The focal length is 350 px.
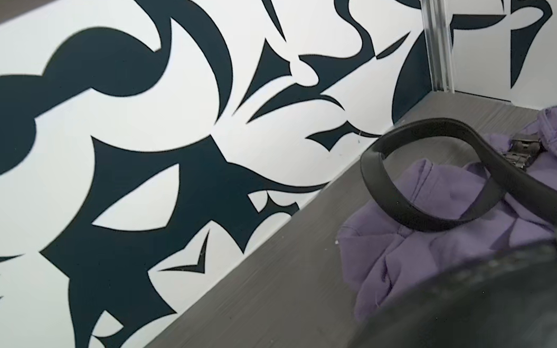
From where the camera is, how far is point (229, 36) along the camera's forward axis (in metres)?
0.505

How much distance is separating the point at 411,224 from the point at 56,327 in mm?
448

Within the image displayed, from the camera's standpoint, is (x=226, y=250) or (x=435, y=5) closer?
(x=226, y=250)

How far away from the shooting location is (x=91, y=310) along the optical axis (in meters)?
0.504

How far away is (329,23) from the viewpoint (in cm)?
57.8

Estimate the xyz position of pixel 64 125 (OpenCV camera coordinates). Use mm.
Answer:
(-226, -48, 441)

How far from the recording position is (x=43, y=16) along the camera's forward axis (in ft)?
1.336

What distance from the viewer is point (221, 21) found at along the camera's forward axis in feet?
1.623

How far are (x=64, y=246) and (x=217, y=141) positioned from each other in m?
0.217

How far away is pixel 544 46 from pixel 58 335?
2.676 feet

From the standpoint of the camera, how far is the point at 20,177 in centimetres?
43.4

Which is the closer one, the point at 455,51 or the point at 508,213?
the point at 508,213

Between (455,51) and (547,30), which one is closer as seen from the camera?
(547,30)

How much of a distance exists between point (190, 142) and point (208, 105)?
0.053 meters

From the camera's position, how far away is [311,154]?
627mm

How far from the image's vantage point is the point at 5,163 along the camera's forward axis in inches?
16.72

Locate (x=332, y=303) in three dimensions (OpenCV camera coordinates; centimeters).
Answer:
(7.2, 15.3, 43.7)
